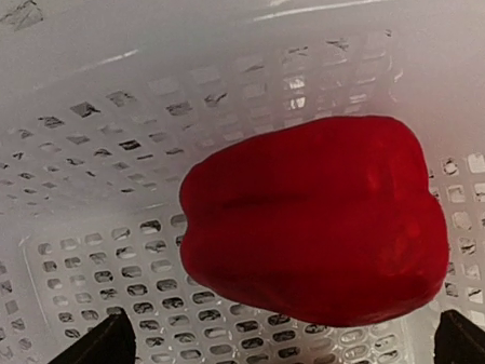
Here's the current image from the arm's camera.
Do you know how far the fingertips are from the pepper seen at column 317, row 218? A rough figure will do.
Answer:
approx. 36 millimetres
